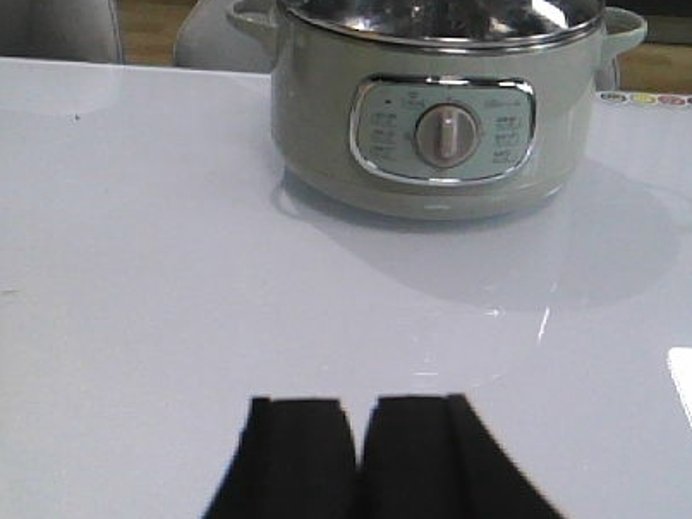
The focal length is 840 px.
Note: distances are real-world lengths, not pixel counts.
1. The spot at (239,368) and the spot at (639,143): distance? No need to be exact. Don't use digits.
Forty-five centimetres
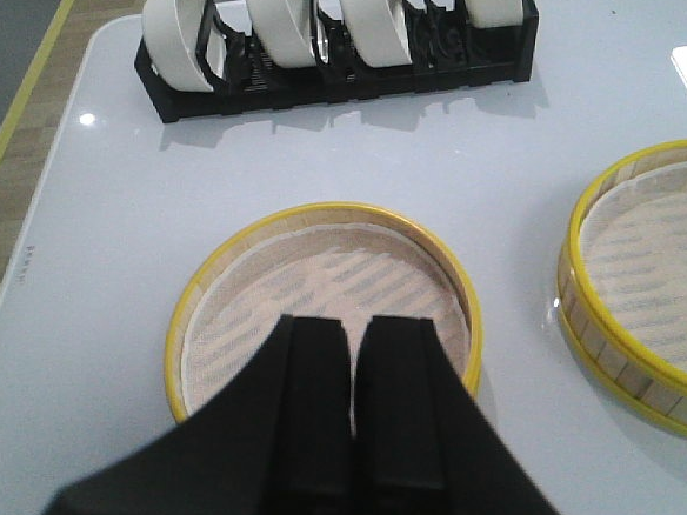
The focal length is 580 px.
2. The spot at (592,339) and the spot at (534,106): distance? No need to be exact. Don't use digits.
Twenty-eight centimetres
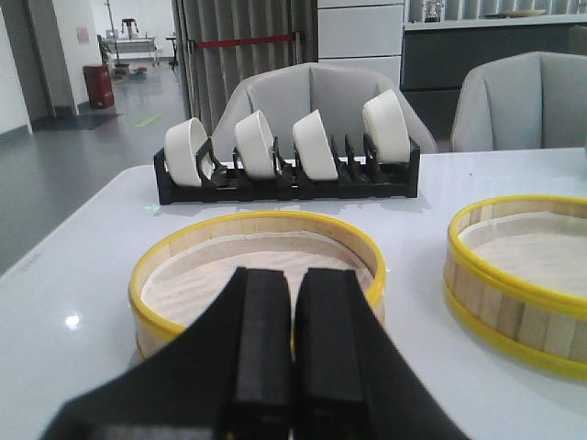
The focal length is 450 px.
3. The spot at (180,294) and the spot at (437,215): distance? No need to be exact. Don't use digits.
Thirty-eight centimetres
